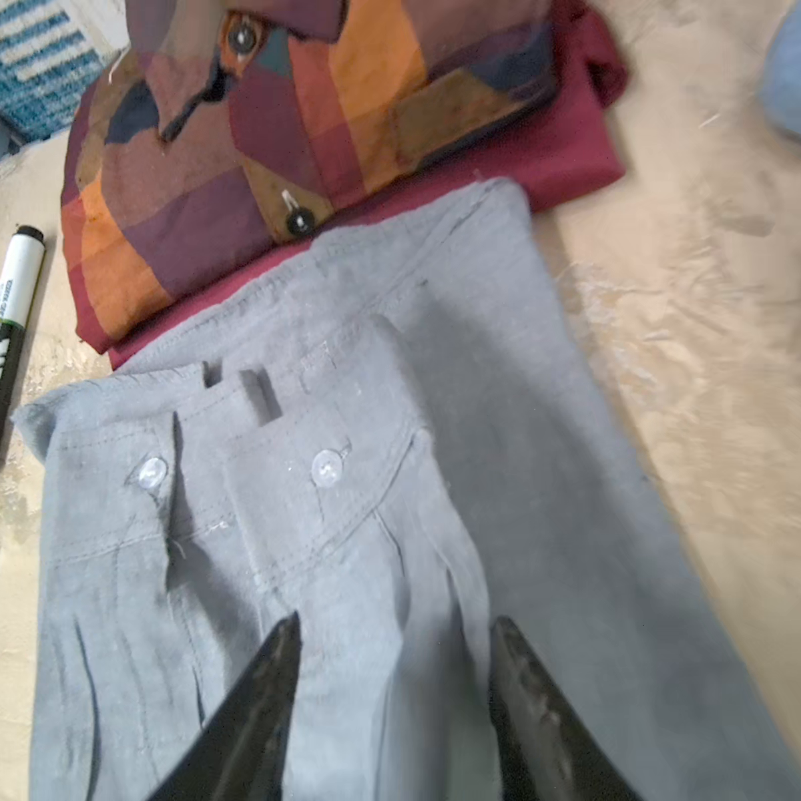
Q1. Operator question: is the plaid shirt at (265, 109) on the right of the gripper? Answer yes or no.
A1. no

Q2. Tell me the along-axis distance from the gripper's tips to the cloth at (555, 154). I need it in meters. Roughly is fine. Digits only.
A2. 0.15

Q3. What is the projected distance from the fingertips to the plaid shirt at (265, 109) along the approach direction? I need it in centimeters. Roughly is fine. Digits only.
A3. 15

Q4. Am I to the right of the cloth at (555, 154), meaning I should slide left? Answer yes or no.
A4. no

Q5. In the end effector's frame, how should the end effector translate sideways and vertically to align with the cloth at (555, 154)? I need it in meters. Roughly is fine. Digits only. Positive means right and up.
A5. 0.07, 0.09

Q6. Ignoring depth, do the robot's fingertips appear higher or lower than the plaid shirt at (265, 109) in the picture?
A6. lower

